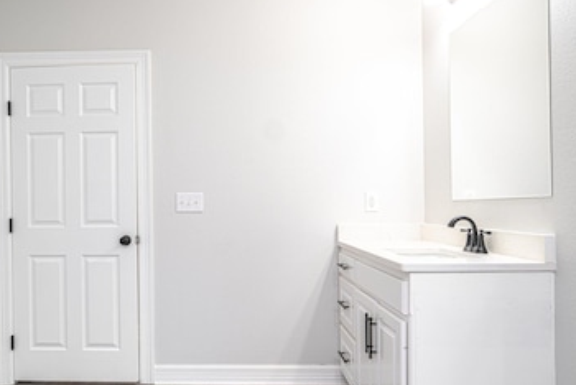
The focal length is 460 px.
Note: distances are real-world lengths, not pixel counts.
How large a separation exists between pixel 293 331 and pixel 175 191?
3.67 feet

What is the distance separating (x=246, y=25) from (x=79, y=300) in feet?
6.45

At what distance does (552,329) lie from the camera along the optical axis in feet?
5.58

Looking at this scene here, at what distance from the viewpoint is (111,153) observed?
276cm

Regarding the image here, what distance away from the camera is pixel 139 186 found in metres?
2.77

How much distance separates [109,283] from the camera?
2745 millimetres

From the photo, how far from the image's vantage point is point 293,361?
9.18 feet

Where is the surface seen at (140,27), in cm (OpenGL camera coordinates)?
(-91, 101, -281)

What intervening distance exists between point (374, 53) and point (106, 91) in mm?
1656

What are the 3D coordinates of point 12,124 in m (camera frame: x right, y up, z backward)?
(-1.70, 0.42, -2.74)

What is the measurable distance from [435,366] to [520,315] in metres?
0.35

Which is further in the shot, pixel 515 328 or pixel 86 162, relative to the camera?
pixel 86 162

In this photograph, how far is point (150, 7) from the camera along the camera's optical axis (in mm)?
2816

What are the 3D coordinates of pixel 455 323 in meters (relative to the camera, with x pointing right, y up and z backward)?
(0.59, -0.47, -1.69)

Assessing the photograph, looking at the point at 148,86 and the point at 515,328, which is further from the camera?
the point at 148,86

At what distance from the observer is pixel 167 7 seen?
9.26 feet

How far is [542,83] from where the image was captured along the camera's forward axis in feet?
5.92

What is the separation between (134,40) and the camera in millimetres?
2797

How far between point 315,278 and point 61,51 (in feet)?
6.85

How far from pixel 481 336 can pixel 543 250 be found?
38 cm

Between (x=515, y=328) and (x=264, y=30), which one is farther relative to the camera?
(x=264, y=30)
